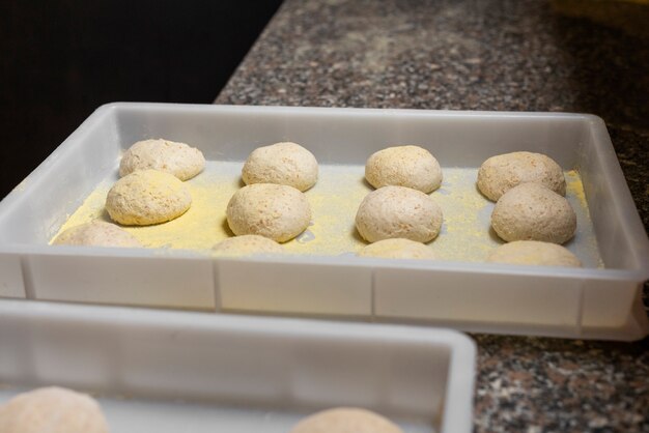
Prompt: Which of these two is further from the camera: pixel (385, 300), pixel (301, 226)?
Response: pixel (301, 226)

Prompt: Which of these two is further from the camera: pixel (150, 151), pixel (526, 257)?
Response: pixel (150, 151)

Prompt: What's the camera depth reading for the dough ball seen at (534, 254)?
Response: 1.31 meters

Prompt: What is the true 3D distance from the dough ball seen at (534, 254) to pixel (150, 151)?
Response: 0.55 meters

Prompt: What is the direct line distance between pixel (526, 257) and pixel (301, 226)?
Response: 0.29 meters

